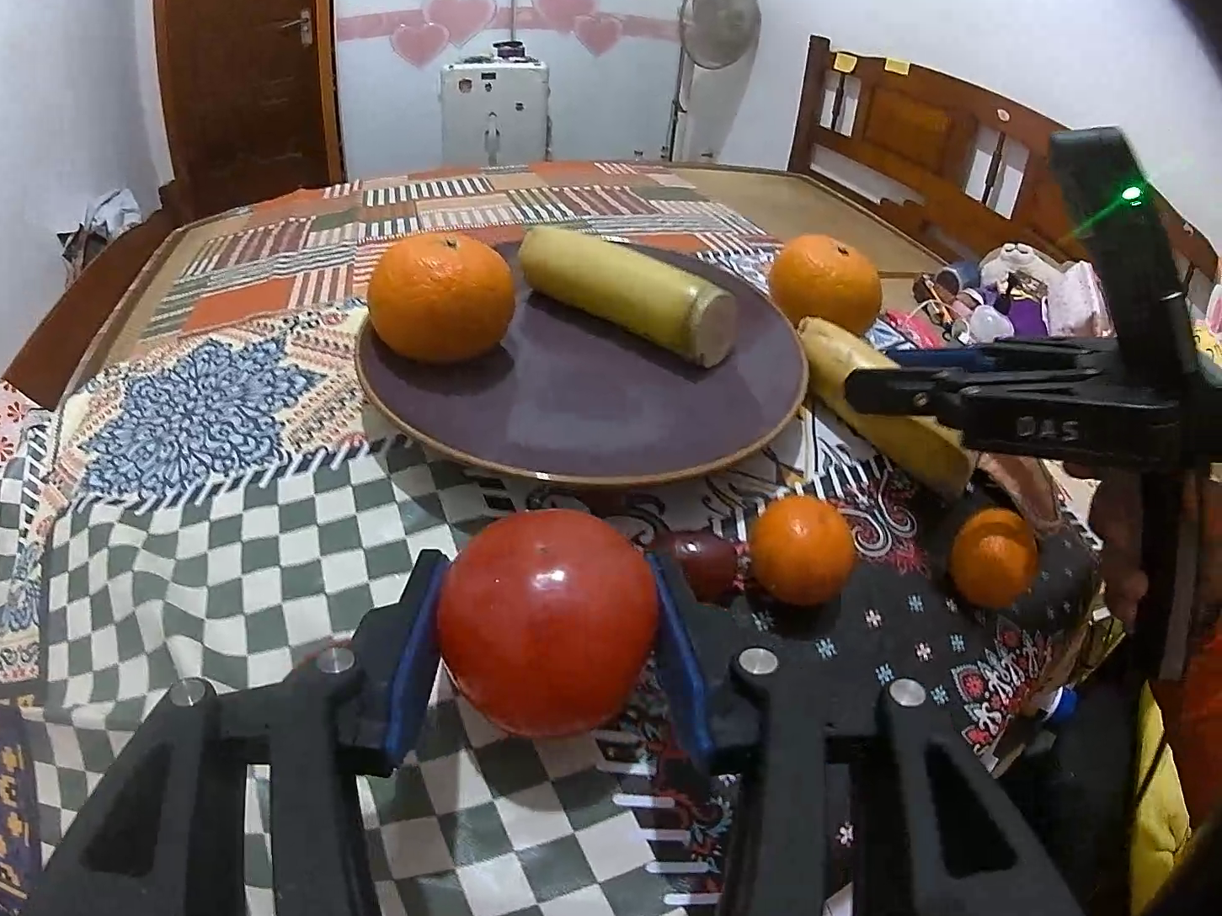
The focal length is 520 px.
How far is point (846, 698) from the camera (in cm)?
6.4
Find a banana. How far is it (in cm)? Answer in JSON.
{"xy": [672, 307], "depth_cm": 21.0}
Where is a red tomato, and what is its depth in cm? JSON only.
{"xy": [546, 611], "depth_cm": 8.7}
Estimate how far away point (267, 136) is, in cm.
197.0
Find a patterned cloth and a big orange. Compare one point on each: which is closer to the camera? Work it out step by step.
Patterned cloth: pixel (213, 509), depth ≈ 16.8 cm
Big orange: pixel (443, 292), depth ≈ 18.9 cm
Comparison: 16.8 < 18.9
Closer to the camera: patterned cloth
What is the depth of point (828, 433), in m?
0.21
